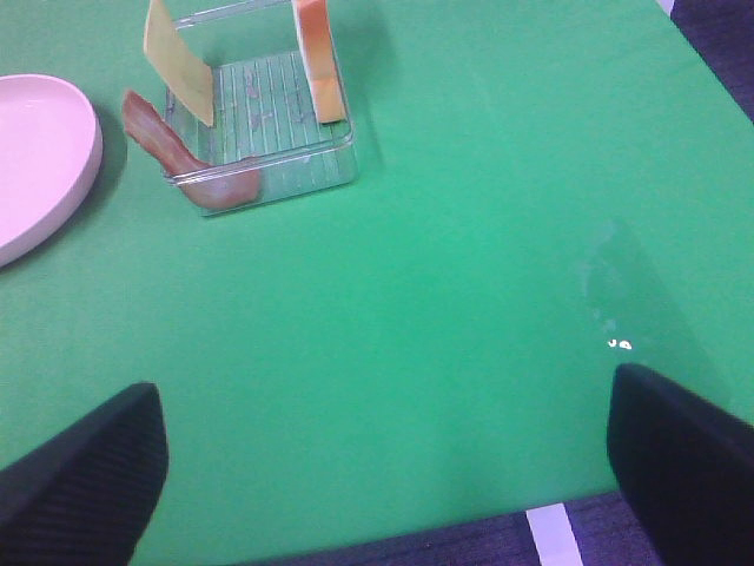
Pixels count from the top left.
Left/right offset of the cheese seen at [325, 99] with respect to the end effector?
a: left by 3.1 centimetres
b: right by 3.1 centimetres
a

What depth would a depth sensor at the camera report for the cheese seen at [325, 99]?
a: 25.4 centimetres
b: 44.1 centimetres
b

In the picture from the camera on the wrist, what's the up/down difference between the cheese seen at [325, 99] and the gripper's direction line?
a: down by 2.9 centimetres
b: up by 2.9 centimetres
b

